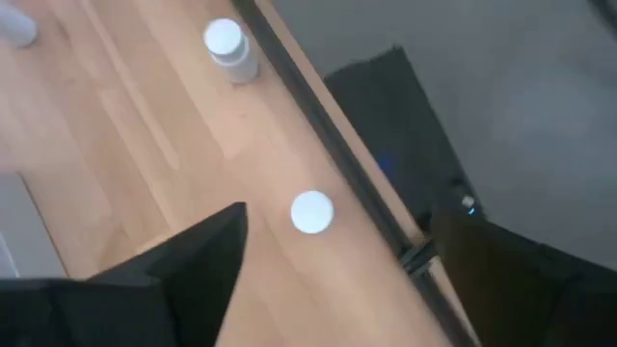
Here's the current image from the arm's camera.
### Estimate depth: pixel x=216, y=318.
3.3 inches.

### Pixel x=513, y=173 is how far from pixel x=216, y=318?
Around 51.3 inches, point to point.

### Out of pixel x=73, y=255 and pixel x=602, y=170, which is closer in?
It looks like pixel x=73, y=255 is nearer.

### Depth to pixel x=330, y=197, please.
Looks like 13.5 inches.

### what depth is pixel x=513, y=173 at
Its depth is about 44.7 inches.

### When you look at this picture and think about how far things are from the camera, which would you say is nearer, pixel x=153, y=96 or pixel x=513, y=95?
Pixel x=153, y=96 is in front.

